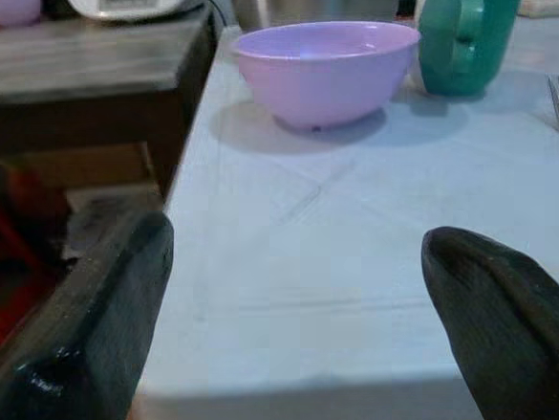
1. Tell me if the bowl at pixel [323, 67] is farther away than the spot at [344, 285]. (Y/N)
Y
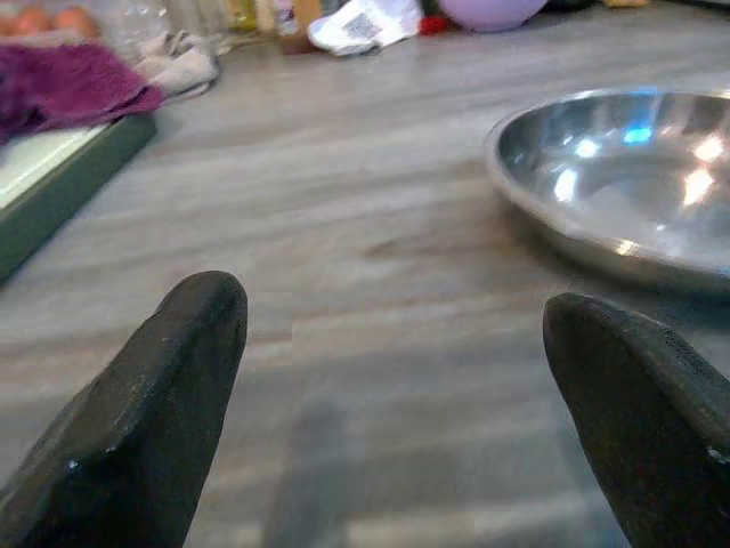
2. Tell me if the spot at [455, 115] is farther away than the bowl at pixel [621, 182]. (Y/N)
Y
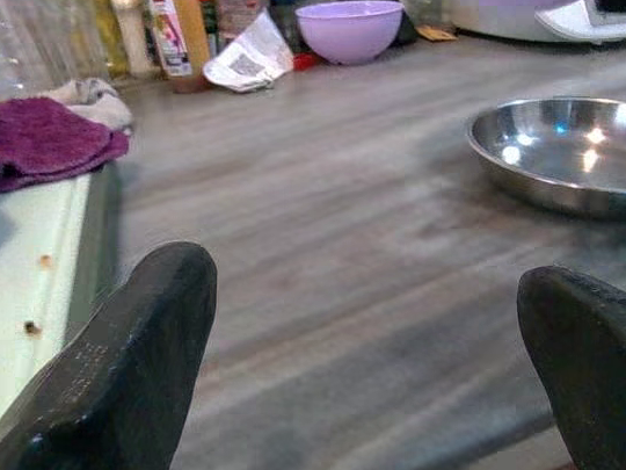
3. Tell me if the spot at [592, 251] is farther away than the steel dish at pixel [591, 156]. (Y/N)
N
